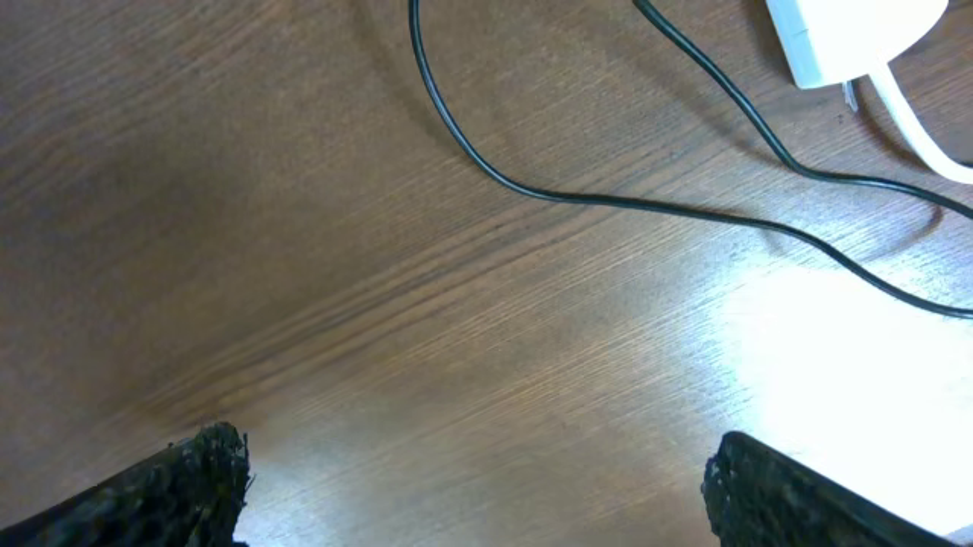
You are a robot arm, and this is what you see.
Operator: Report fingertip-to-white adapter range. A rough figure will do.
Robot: 263 mm
